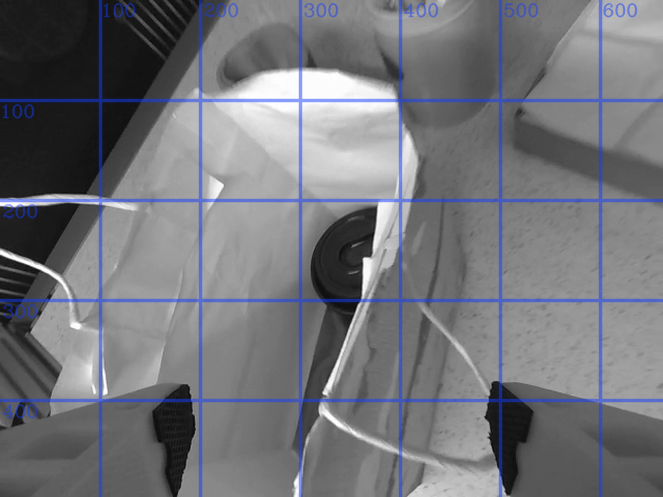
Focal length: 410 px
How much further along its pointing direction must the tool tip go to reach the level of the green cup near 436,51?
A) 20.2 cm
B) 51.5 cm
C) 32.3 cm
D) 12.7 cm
C

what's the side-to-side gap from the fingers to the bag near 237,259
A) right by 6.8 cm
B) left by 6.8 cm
B

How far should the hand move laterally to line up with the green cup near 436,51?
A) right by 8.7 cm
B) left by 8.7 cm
A

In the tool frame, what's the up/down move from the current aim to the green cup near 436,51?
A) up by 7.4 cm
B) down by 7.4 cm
A

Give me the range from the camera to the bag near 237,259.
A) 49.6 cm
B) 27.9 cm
B

